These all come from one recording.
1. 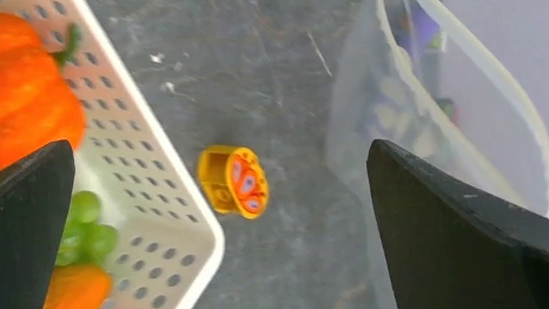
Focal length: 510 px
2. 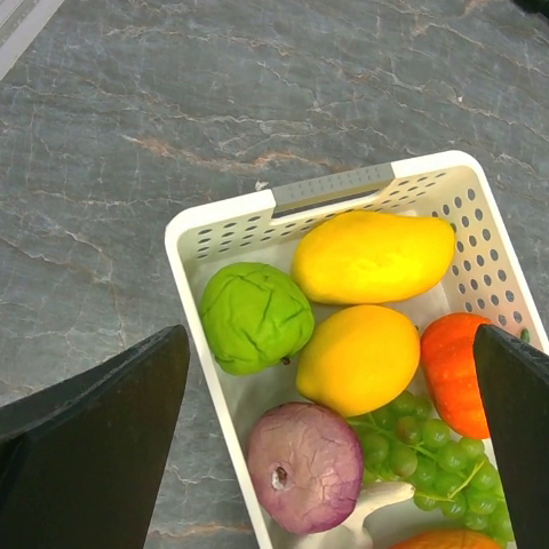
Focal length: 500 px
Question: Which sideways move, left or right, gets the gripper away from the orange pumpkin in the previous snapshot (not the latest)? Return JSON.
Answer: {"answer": "right"}

